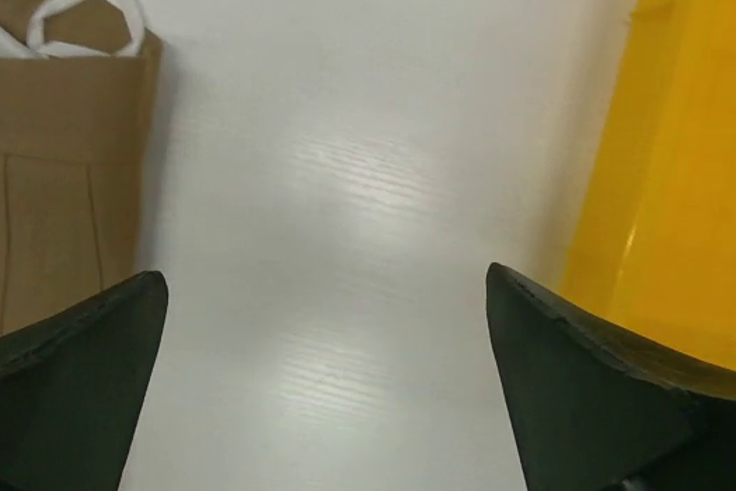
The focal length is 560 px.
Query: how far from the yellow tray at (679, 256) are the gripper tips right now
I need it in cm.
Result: 23.9 centimeters.
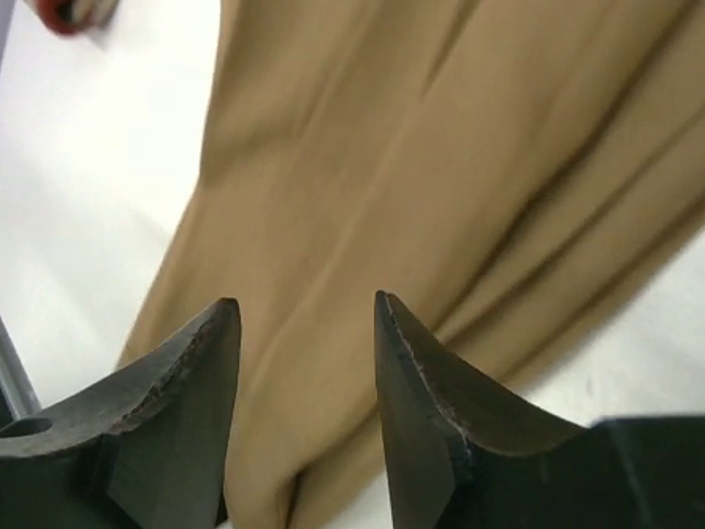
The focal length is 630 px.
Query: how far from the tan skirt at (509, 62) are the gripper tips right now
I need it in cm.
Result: 13.0 centimeters.
